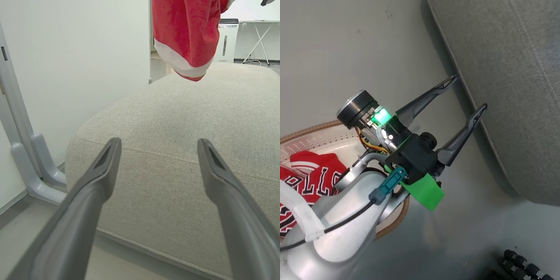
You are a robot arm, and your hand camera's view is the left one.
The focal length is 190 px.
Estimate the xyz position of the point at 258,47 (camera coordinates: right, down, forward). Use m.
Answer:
(1.651, -1.300, 2.491)

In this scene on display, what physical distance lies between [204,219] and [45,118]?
55.9 centimetres

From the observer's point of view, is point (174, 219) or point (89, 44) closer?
point (174, 219)

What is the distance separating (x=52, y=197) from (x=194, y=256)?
431 mm

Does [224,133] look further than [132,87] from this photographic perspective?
No

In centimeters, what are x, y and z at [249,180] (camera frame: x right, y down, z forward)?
(15.6, 5.9, 26.2)

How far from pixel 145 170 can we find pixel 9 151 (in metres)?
0.44

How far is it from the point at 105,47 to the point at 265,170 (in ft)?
2.59

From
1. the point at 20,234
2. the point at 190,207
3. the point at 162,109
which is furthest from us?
the point at 20,234

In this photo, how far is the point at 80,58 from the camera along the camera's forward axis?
711 millimetres

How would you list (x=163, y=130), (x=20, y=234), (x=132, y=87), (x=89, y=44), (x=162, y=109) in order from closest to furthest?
1. (x=163, y=130)
2. (x=162, y=109)
3. (x=20, y=234)
4. (x=89, y=44)
5. (x=132, y=87)

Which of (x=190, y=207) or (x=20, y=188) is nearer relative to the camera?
(x=190, y=207)

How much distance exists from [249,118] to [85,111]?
61.5 centimetres

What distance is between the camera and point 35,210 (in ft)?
2.05

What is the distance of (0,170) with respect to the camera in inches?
21.06

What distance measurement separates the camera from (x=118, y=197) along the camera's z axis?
0.35 m

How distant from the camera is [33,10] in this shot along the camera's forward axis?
1.714 ft

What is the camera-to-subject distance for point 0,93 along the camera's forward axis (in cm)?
50.1

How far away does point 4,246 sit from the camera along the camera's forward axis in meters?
0.52

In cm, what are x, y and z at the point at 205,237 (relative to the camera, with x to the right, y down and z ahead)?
(10.3, 15.4, 29.8)

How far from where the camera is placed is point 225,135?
31.6 cm

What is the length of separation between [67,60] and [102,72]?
196 mm

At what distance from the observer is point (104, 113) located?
1.453 ft
